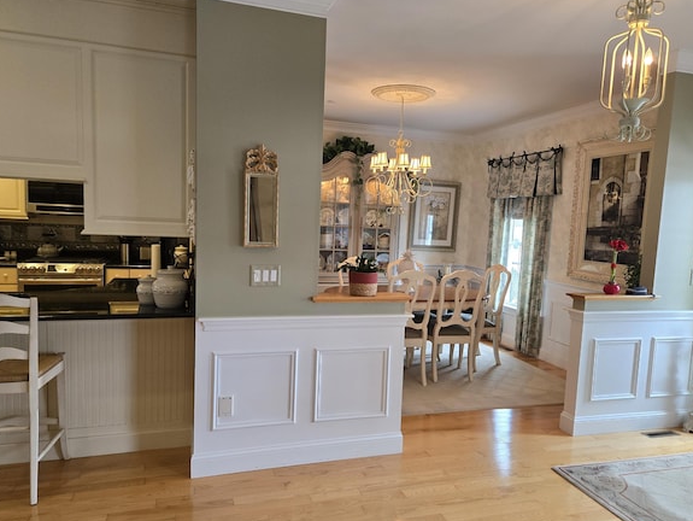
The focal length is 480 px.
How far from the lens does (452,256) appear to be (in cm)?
683

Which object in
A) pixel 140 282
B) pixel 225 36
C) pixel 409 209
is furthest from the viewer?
pixel 409 209

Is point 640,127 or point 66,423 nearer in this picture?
point 640,127

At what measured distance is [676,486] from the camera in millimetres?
2755

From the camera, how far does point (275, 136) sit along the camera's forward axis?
109 inches

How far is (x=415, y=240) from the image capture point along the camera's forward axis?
6.60m

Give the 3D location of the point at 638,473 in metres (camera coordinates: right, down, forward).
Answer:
(1.79, 1.31, 2.91)

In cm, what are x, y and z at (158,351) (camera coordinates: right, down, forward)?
(-117, 57, 304)

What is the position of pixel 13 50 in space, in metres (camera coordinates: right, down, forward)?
(-1.85, -1.17, 2.74)

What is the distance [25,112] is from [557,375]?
16.2 feet

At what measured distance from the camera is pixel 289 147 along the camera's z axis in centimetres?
279

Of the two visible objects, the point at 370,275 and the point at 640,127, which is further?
the point at 370,275

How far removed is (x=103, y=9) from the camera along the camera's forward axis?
281cm

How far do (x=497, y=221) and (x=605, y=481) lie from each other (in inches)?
151

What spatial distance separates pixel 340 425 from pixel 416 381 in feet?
5.80

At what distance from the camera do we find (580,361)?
349cm

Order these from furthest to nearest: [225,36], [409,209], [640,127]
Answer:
[409,209] → [225,36] → [640,127]

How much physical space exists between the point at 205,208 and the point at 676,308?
3.44 m

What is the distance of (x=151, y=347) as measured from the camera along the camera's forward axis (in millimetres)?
3028

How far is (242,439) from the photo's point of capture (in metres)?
2.85

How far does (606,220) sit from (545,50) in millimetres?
2048

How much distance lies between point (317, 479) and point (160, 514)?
841mm

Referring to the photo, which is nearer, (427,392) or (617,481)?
(617,481)
